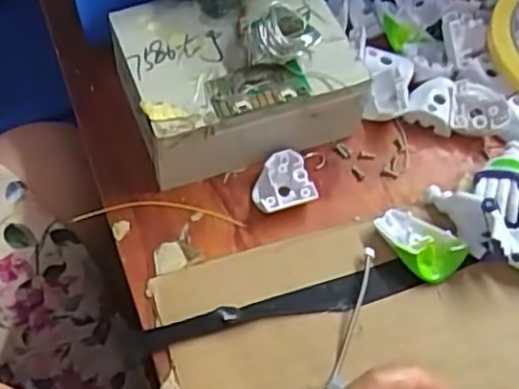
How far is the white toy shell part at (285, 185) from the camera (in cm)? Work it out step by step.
Endpoints: (253, 201), (313, 182)
True size ≈ 3.5 cm
Size in pixels = √((313 - 253)² + (201 - 182)²) = 63 px
Focal length ≈ 690 px
Distance from the camera = focal length × true size / size in pixels = 690 × 3.5 / 63 = 38.3 cm
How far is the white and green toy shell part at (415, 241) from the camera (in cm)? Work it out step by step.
Endpoints: (389, 209), (453, 273)
True size ≈ 4.7 cm
Size in pixels = √((453 - 389)² + (273 - 209)²) = 91 px
Distance from the camera = focal length × true size / size in pixels = 690 × 4.7 / 91 = 35.6 cm
